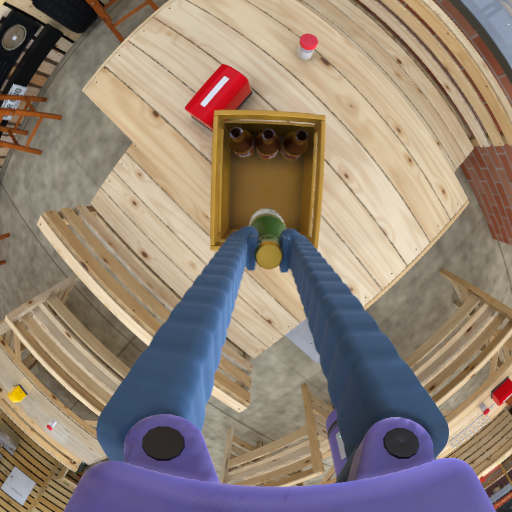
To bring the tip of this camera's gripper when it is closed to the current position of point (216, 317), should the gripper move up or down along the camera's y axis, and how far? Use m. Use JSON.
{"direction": "down", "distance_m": 0.037}

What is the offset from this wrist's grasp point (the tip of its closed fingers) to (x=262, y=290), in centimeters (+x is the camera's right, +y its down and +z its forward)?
(1.4, 16.3, 81.4)

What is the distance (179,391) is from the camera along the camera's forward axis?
6.2cm

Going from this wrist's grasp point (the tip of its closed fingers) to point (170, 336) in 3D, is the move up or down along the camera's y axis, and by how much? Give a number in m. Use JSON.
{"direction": "down", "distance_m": 0.039}

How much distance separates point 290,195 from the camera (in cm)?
72.1

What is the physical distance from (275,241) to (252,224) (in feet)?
0.242

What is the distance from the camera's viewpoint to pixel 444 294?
5.421 ft

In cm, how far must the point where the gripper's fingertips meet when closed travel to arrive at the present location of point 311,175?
34.9

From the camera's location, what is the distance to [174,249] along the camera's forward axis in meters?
1.078

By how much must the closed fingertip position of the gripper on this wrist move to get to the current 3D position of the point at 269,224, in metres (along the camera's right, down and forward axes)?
(0.003, -0.032, 0.027)

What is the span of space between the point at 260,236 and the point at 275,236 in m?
0.019

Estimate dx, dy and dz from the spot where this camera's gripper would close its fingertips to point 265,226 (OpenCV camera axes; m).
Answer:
(-0.002, -0.029, 0.023)

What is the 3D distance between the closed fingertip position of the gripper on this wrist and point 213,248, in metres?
0.252

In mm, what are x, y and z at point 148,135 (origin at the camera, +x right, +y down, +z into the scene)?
(-341, -382, 686)

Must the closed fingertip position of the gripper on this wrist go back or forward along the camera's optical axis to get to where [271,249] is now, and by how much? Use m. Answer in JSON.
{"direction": "back", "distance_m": 0.042}

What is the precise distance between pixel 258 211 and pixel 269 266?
0.187 metres

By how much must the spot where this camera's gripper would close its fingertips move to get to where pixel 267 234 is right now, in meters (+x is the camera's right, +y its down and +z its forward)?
(-0.001, -0.017, 0.004)

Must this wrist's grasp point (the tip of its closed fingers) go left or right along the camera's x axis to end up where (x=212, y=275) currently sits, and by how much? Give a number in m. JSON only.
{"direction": "left", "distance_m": 0.042}

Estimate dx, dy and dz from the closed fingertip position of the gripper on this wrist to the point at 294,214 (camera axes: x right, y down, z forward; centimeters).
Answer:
(10.0, -11.4, 43.3)

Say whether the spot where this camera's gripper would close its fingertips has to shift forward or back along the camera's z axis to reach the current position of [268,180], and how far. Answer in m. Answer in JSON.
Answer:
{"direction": "forward", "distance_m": 0.408}
